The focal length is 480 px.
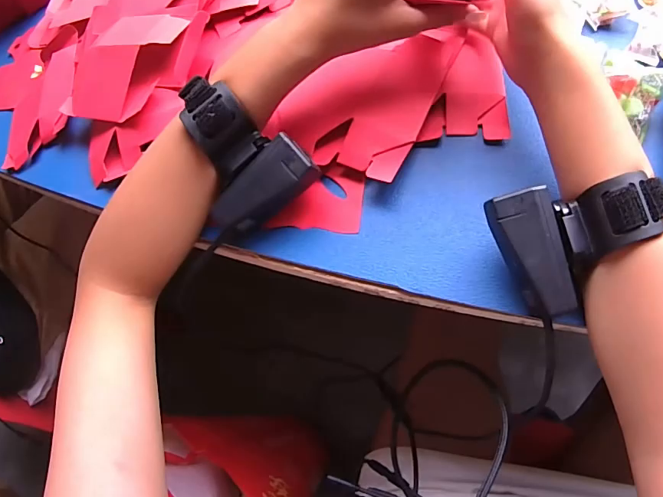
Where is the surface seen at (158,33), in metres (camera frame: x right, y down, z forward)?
(-0.155, -0.170, 0.351)

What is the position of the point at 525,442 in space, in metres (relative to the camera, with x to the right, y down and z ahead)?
(0.231, 0.256, 0.534)

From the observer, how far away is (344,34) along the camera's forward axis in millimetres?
261

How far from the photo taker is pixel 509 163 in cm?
29.4

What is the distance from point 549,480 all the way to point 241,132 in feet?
1.575

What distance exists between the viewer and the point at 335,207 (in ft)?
1.010

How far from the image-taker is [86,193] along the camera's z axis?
368 millimetres

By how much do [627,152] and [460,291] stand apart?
124 millimetres

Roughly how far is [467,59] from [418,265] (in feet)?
0.535

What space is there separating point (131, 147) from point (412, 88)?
0.226 meters

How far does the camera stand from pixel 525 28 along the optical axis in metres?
0.229

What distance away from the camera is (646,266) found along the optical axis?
190 millimetres

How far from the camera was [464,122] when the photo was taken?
12.07 inches

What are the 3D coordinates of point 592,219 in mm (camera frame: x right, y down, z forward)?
(130, -12, 211)

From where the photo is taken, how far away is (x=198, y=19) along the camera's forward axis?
0.349 m

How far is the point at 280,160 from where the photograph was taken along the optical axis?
10.95 inches
